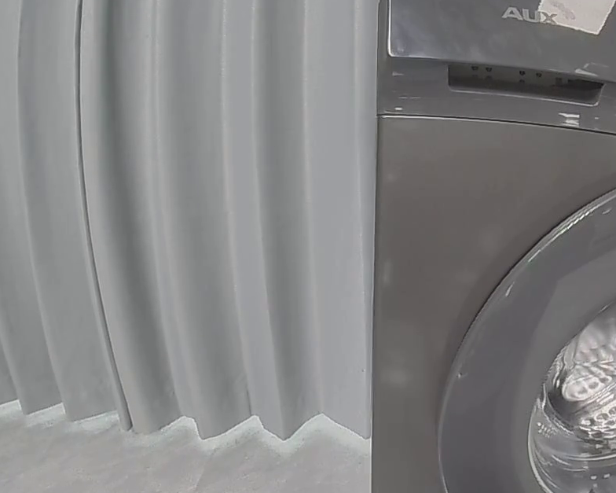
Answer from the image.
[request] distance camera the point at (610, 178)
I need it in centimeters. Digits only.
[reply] 27.1
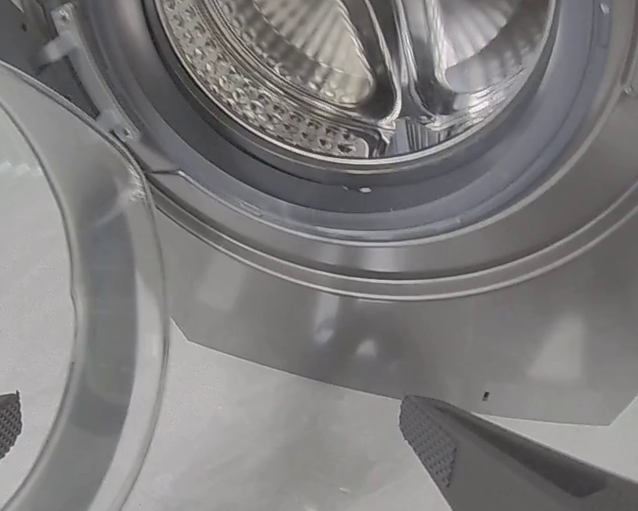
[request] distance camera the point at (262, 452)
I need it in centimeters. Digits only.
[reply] 52.7
